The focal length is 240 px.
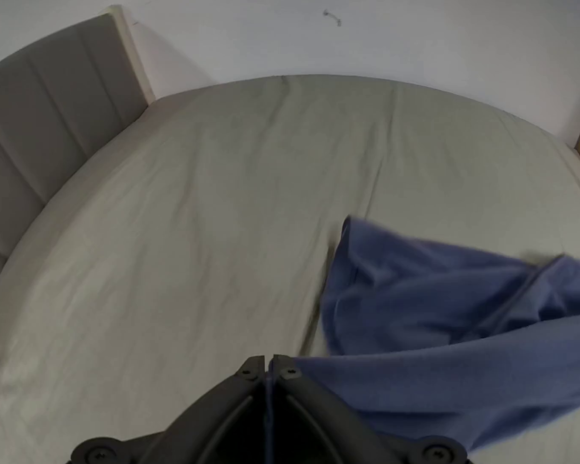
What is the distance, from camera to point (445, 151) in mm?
284

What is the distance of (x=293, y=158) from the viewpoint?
10.98 inches

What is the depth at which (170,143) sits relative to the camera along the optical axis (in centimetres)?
35.5

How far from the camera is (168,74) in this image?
1.949 ft

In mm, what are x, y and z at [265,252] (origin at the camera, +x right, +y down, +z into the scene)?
(-19, 17, 192)

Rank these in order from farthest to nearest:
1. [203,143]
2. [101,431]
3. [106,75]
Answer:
1. [106,75]
2. [203,143]
3. [101,431]

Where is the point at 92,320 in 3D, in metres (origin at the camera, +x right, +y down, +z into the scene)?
(-0.177, 0.076, 0.157)

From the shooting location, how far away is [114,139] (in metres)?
0.468

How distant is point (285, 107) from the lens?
1.299 feet

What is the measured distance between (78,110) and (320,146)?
566 millimetres

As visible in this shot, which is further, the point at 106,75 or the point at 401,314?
the point at 106,75

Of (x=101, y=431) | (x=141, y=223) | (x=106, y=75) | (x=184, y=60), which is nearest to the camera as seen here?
(x=101, y=431)

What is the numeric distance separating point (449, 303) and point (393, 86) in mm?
531

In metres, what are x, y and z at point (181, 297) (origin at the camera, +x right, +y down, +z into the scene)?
(-0.083, 0.050, 0.169)

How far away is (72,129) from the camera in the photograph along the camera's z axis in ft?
1.223

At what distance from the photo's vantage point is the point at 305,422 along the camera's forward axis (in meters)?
0.060

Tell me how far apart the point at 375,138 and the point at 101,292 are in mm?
367

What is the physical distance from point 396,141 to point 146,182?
1.119 ft

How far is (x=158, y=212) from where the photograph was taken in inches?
9.44

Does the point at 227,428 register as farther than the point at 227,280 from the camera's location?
No

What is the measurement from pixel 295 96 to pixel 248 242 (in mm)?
367

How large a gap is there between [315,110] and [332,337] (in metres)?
0.358

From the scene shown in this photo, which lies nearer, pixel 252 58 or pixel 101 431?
pixel 101 431
